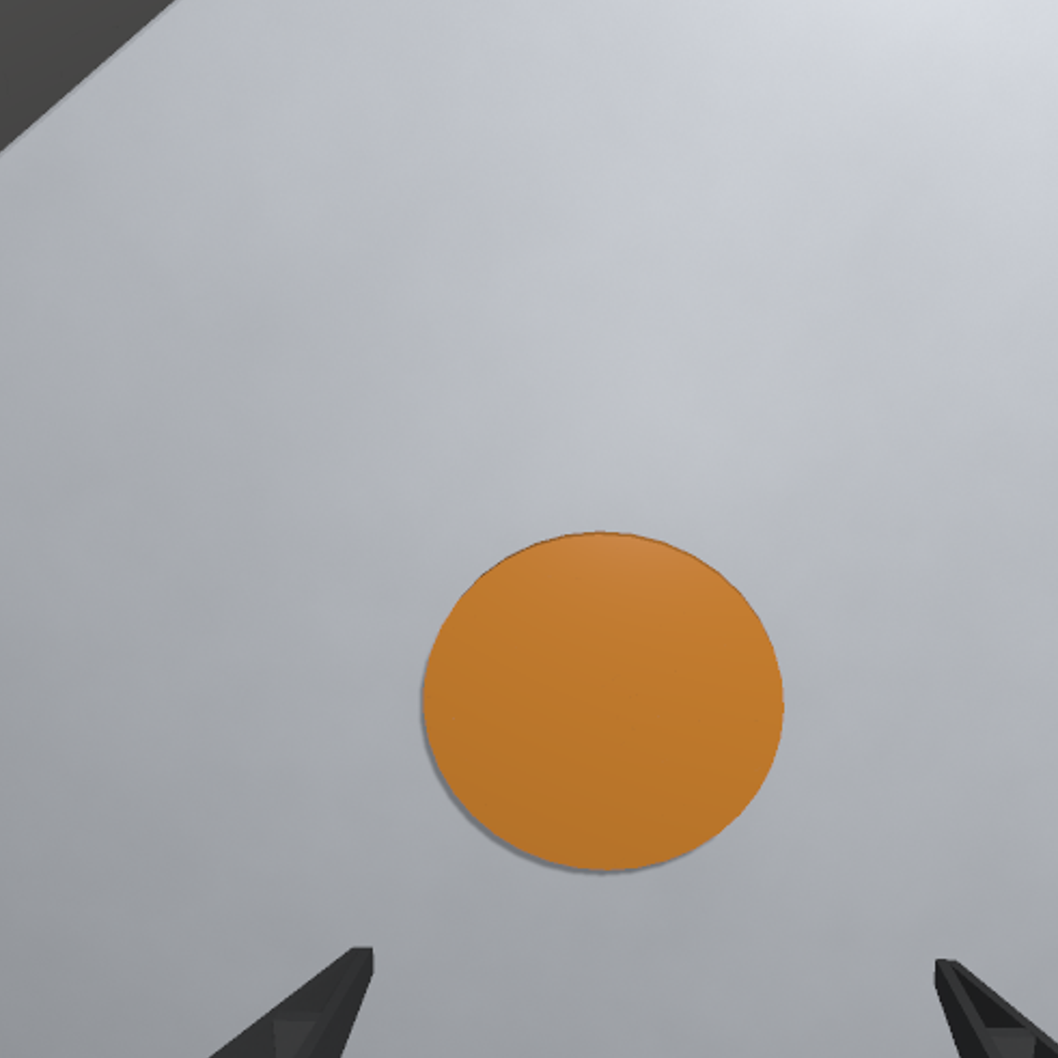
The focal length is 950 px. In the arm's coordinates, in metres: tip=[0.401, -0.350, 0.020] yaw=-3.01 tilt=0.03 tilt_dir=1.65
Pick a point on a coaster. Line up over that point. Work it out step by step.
Coaster: at (604, 701)
Going straight down, the gripper lands at: (656, 728)
Error right in the picture ≈ -0.015 m
Error up in the picture ≈ 0.008 m
Picture right, in the arm's axes = (cos(yaw), sin(yaw)) = (cos(-3.01), sin(-3.01)) = (-0.991, -0.131)
Picture up, in the arm's axes = (-sin(yaw), cos(yaw)) = (0.131, -0.991)
Move = error right × picture right + error up × picture up = -0.015 × (-0.991, -0.131) + 0.008 × (0.131, -0.991) = (0.016, -0.006) m
Goal = tip + move = (0.401, -0.350) + (0.016, -0.006) = (0.417, -0.356) m
Length of the move = √(0.016² + (-0.006)²) = 0.017 m
Lined up before moving (within 0.02 m)? 0.017 < 0.02, so yes
